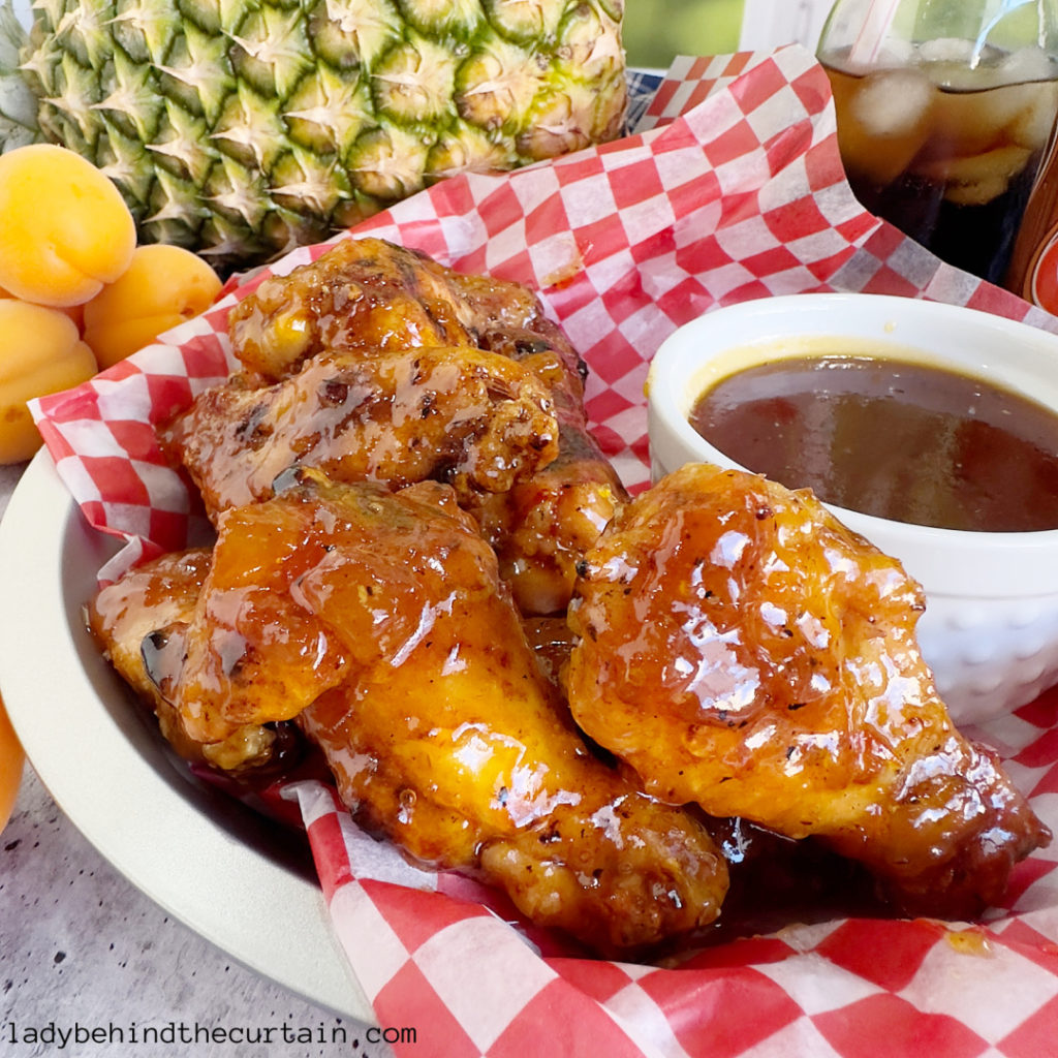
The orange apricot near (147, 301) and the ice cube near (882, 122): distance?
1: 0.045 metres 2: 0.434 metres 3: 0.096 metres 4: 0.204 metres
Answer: 4
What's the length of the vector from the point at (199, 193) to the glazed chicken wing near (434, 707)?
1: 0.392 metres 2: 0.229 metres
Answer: 2
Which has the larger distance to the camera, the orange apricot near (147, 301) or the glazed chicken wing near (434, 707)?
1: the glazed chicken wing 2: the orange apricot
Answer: 2
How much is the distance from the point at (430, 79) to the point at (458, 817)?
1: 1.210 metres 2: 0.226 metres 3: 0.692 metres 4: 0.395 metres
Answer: 2
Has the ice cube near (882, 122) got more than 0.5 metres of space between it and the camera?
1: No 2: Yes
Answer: 1
